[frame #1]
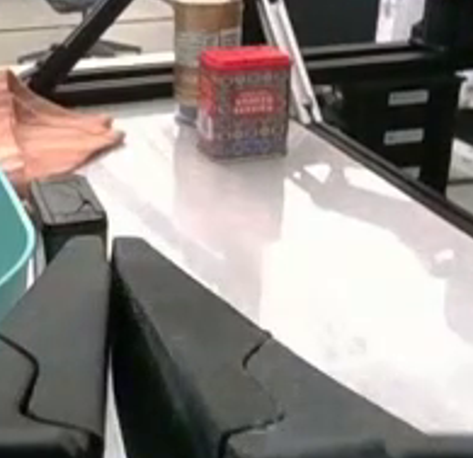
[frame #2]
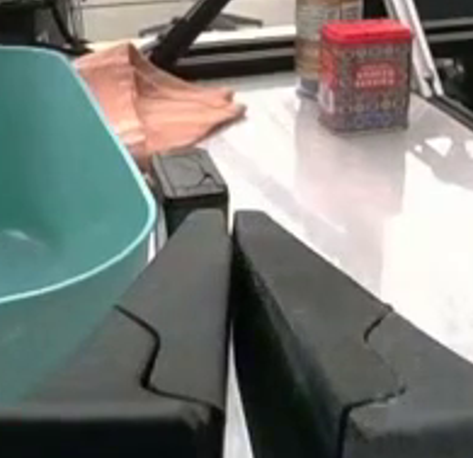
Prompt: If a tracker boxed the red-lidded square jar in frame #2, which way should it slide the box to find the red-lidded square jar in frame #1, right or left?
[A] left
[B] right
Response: [A] left

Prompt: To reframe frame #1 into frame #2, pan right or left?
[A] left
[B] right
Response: [A] left

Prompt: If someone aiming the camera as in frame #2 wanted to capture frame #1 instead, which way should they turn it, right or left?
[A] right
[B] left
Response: [A] right

